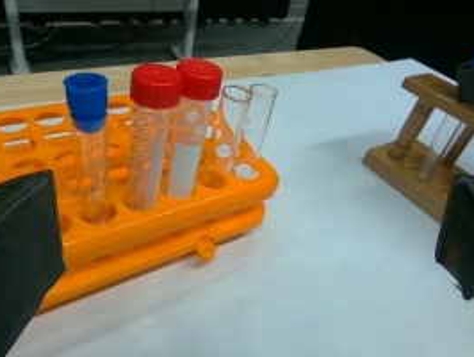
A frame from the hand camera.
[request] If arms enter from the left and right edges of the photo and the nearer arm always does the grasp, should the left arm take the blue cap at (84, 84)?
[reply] yes
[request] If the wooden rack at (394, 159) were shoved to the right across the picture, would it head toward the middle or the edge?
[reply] the edge
